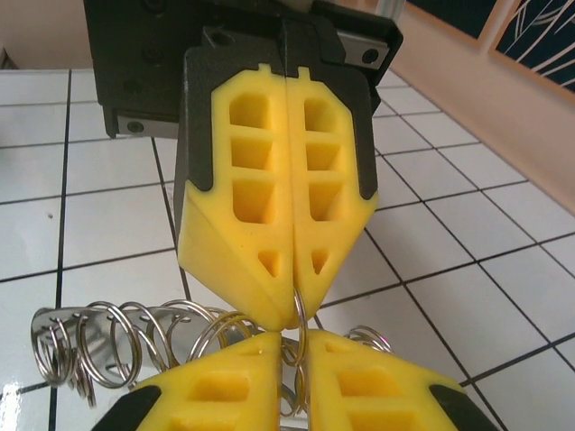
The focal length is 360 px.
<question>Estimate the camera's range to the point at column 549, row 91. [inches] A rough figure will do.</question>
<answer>Looks like 20 in.</answer>
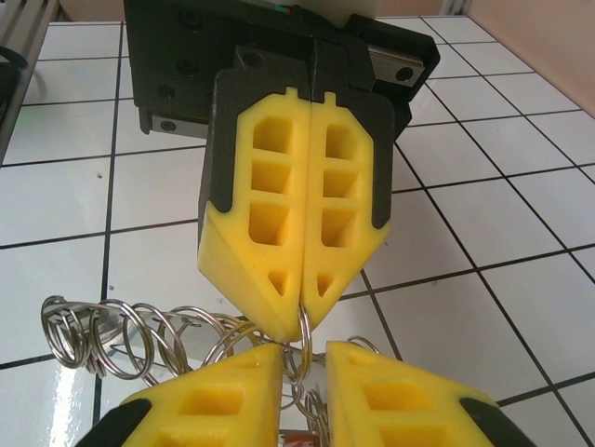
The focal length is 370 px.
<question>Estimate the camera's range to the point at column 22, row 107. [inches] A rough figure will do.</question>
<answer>Looks like 16 in.</answer>
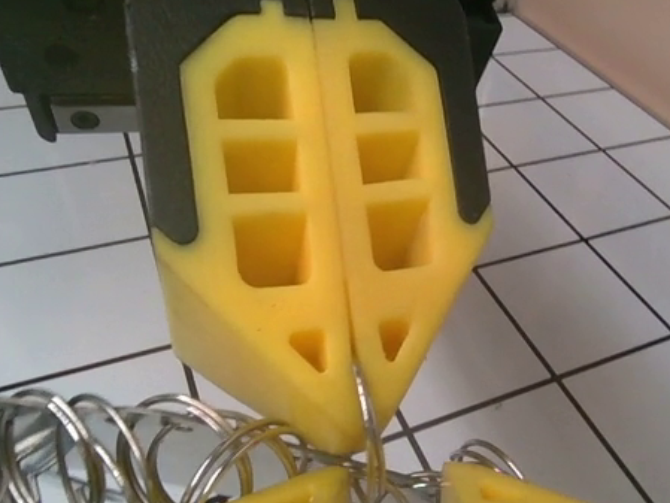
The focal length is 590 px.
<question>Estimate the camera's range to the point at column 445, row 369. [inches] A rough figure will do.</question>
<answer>Looks like 14 in.</answer>
